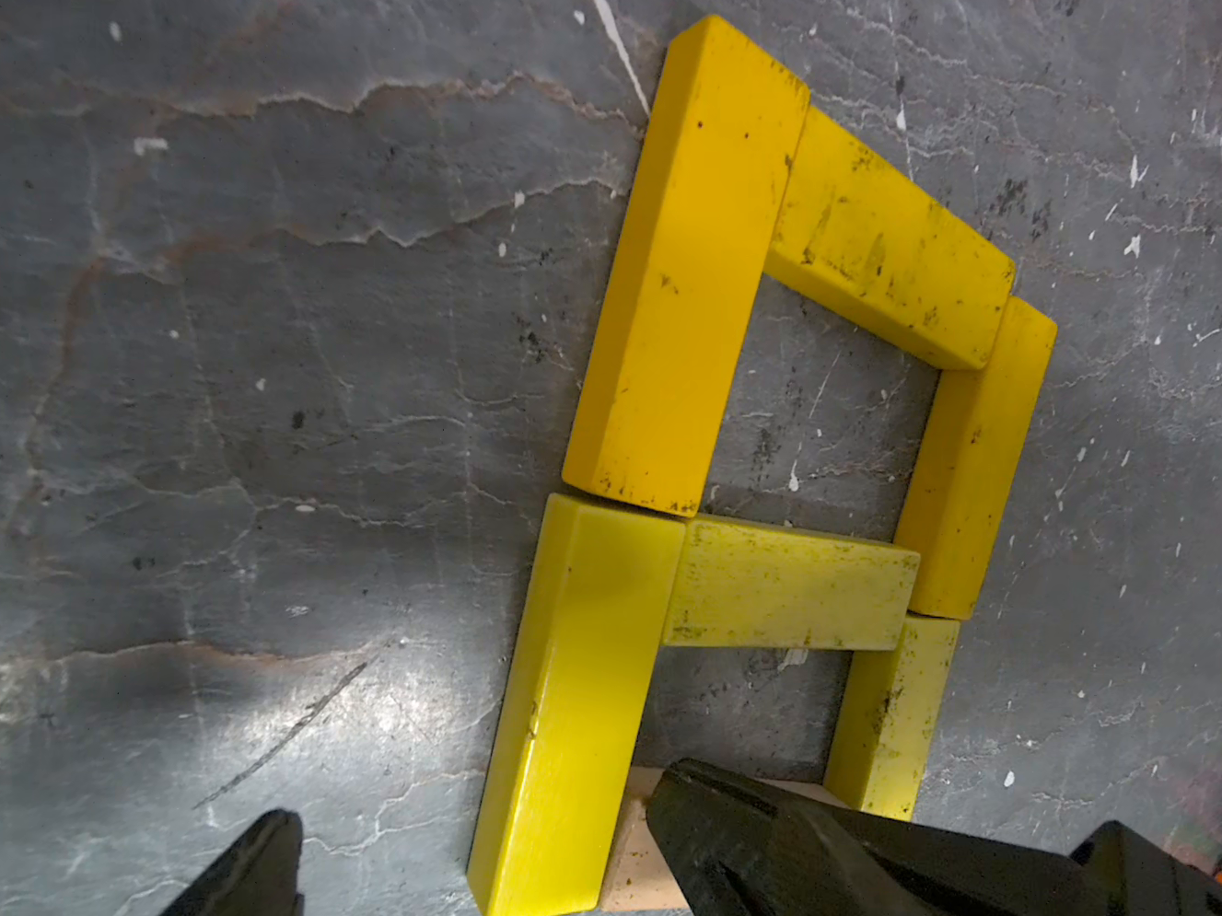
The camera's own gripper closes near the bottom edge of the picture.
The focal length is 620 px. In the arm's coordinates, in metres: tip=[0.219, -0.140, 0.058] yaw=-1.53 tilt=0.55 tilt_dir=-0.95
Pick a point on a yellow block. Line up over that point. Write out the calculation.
Yellow block: pixel (729, 104)
Going straight down, the gripper lands at: (441, 711)
Offset right in the image ≈ 0.056 m
Offset up in the image ≈ 0.118 m
Image right, in the arm's axes = (cos(yaw), sin(yaw)) = (cos(-1.53), sin(-1.53)) = (0.041, -0.999)
Image up, in the arm's axes = (-sin(yaw), cos(yaw)) = (0.999, 0.041)
Move = offset right × image right + offset up × image up = 0.056 × (0.041, -0.999) + 0.118 × (0.999, 0.041) = (0.120, -0.051) m
Goal = tip + move = (0.219, -0.140) + (0.120, -0.051) = (0.339, -0.191) m
Length of the move = √(0.120² + (-0.051)²) = 0.130 m
Lined up before moving (within 0.02 m)? 0.130 ≥ 0.02, so no
